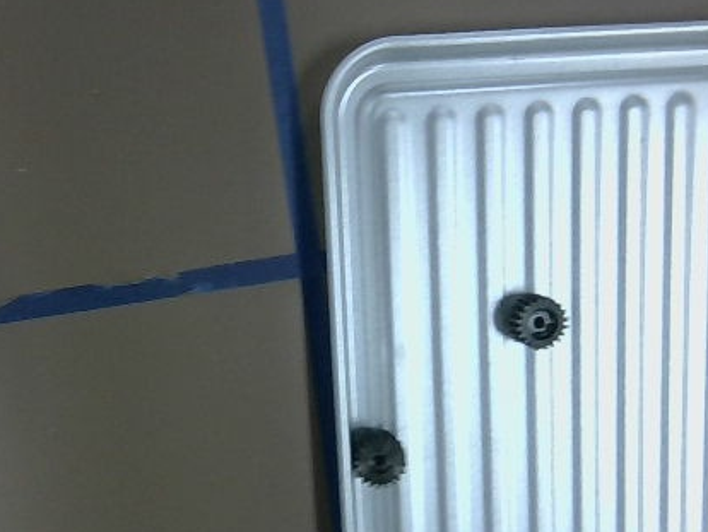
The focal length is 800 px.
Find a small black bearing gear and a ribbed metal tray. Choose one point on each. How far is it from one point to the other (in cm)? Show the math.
Small black bearing gear: at (378, 452), depth ≈ 33.5 cm
Ribbed metal tray: at (613, 171), depth ≈ 33.3 cm
Offset in the image plane ≈ 15.3 cm
Depth offset = 33.5 - 33.3 = 0.2 cm
Total distance = √(offset in the image plane² + depth offset²) = √(15.3² + 0.2²) = 15.3 cm
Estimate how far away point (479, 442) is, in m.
0.34
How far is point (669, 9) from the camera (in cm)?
33.1
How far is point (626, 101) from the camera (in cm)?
33.0
